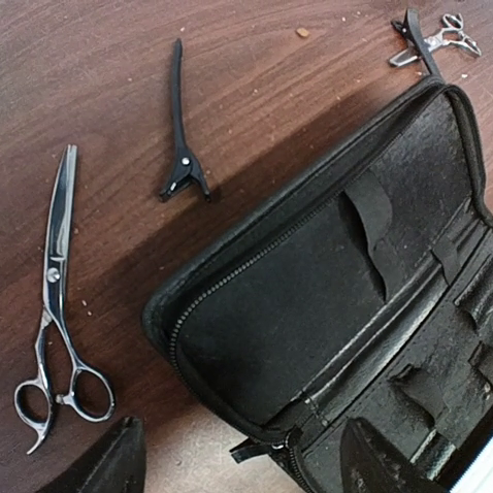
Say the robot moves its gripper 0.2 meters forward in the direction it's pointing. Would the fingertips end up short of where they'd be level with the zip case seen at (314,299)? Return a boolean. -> False
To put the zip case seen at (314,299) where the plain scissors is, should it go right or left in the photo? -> Left.
